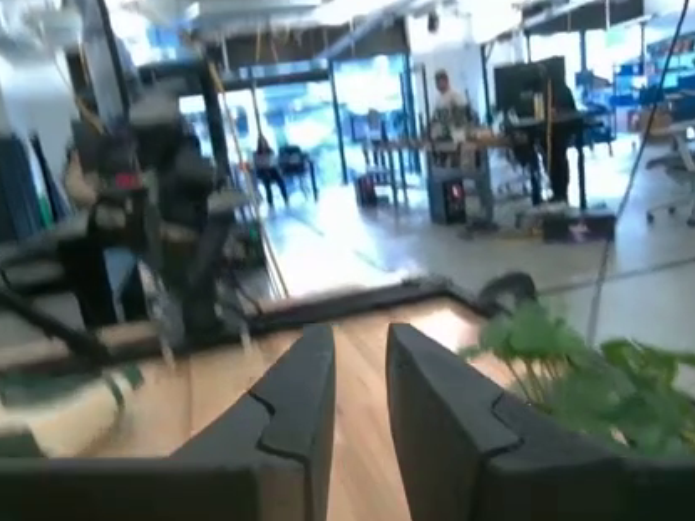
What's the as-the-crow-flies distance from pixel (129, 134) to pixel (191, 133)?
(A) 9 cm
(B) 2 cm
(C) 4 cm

A

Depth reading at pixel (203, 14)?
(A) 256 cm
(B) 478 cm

B

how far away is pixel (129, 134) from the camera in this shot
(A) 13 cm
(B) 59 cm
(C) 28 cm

B

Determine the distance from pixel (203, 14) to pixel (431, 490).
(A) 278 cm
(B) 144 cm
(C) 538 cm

C

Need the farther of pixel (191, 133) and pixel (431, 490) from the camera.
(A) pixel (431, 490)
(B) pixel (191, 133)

B

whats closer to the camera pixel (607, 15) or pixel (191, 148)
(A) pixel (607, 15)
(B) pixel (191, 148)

B

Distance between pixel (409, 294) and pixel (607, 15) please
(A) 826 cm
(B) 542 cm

B

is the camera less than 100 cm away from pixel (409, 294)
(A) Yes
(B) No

A

